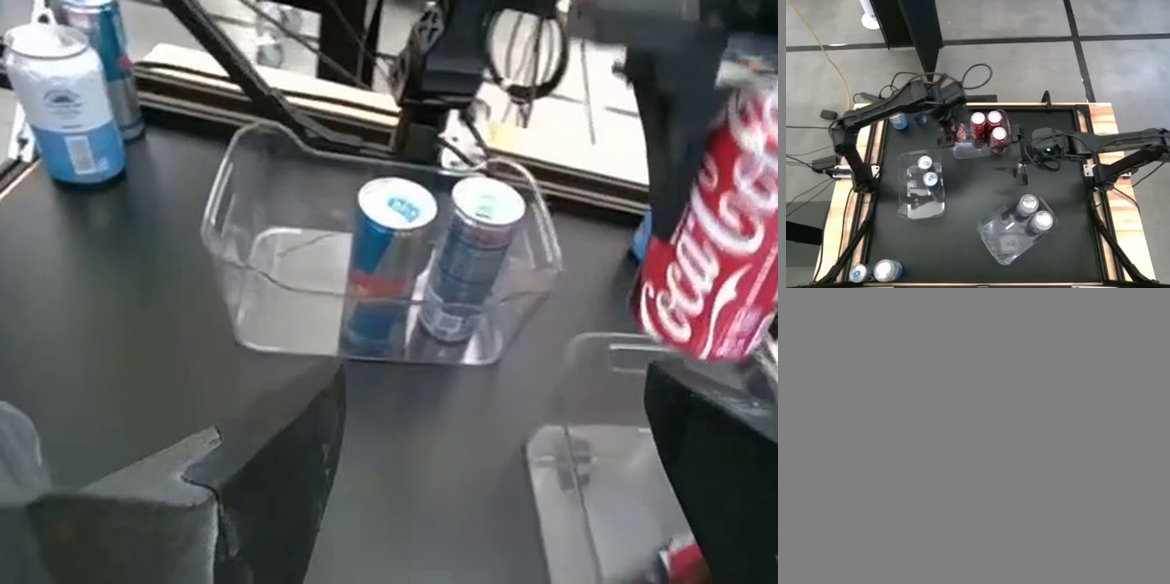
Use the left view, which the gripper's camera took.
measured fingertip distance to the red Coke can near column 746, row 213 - 15.8 cm
